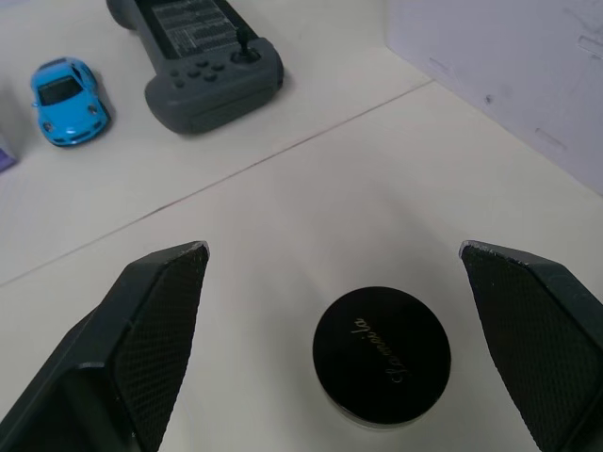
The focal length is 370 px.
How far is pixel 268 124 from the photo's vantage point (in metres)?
0.254

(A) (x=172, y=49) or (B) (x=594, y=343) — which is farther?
(A) (x=172, y=49)

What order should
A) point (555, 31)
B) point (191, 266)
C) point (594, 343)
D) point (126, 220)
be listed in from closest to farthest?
point (594, 343), point (191, 266), point (555, 31), point (126, 220)

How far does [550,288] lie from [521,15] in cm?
17.7

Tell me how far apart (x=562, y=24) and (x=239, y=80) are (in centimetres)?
18.1

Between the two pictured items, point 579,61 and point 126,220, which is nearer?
point 579,61

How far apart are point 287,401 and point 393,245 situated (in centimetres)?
8.9

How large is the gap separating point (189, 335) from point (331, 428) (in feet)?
0.272

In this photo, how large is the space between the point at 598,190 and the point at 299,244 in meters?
0.159

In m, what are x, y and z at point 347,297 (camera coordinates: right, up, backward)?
(0.019, -0.030, -0.150)

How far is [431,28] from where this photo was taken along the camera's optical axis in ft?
0.781

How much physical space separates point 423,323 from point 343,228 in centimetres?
7.2

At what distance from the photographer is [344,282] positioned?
0.582 ft

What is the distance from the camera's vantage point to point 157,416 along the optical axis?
0.224ft

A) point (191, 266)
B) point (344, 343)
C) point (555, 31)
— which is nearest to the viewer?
point (191, 266)

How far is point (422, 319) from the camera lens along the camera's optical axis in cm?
14.1

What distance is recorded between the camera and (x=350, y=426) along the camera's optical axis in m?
0.139

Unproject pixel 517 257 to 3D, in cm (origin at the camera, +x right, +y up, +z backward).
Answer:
(4.6, -0.7, -7.8)

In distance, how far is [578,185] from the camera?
0.637 ft

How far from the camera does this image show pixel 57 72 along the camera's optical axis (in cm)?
28.1

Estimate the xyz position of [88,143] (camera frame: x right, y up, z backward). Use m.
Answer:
(-0.154, 0.058, -0.268)

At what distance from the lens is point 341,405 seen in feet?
0.419

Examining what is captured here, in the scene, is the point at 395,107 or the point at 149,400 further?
the point at 395,107
